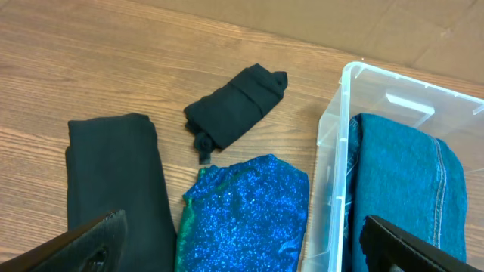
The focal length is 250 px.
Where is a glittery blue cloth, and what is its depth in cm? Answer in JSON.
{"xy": [243, 226], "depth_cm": 31.4}
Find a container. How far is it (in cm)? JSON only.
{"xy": [379, 91], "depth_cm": 41.8}
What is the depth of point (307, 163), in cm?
45.1
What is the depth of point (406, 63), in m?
0.62
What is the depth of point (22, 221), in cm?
34.0
